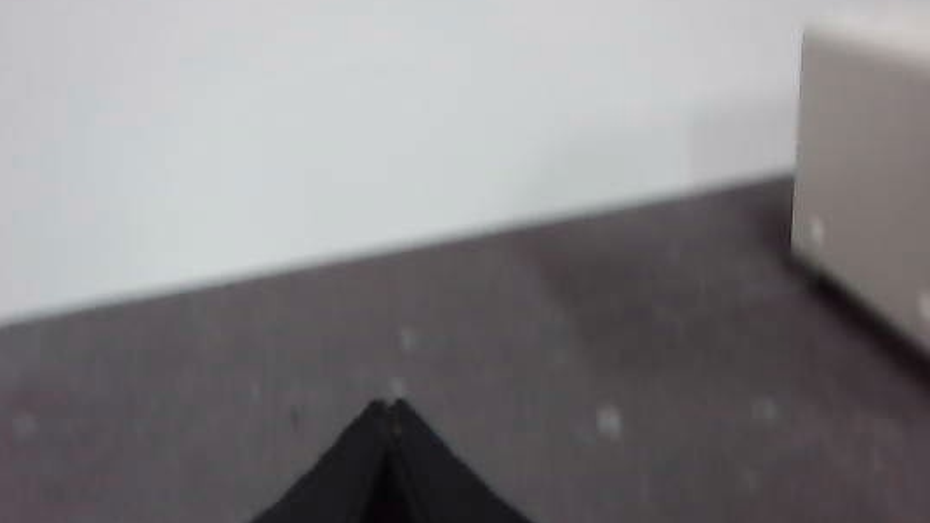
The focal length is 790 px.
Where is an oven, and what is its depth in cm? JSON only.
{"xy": [868, 181], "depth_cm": 48.5}
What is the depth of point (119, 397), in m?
0.63
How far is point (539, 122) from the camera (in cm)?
76.8
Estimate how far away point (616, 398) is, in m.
0.52
